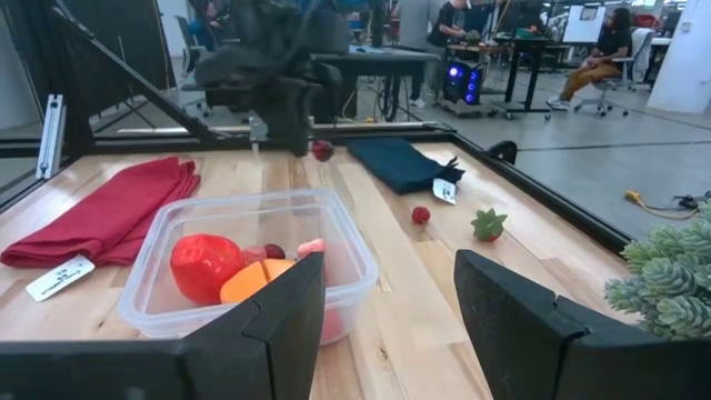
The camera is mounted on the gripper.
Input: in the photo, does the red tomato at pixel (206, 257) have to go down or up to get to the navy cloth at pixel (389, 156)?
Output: up
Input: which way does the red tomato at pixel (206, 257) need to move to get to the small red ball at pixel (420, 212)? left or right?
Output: right
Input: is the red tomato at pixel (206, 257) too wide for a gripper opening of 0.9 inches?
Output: yes
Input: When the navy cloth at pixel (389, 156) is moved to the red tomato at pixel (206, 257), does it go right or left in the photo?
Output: left
